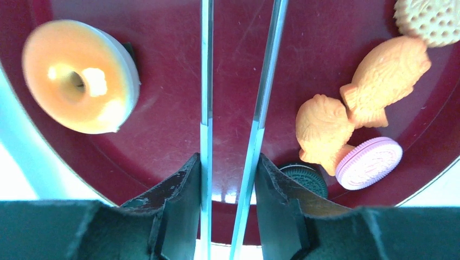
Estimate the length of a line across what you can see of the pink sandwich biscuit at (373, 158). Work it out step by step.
Actual size ≈ 4.5 cm
Edges: (339, 184), (397, 142)
Size in pixels = sqrt((397 - 339)^2 + (184 - 142)^2) = 72 px
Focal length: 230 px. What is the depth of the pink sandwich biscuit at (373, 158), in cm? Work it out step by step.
Depth = focal length * actual size / size in pixels = 230 * 4.5 / 72 = 14.4 cm
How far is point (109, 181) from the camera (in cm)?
18.2
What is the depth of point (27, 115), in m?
0.158
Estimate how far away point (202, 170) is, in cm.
12.5
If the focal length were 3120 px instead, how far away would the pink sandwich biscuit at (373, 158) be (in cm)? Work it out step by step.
Depth = focal length * actual size / size in pixels = 3120 * 4.5 / 72 = 195.0 cm
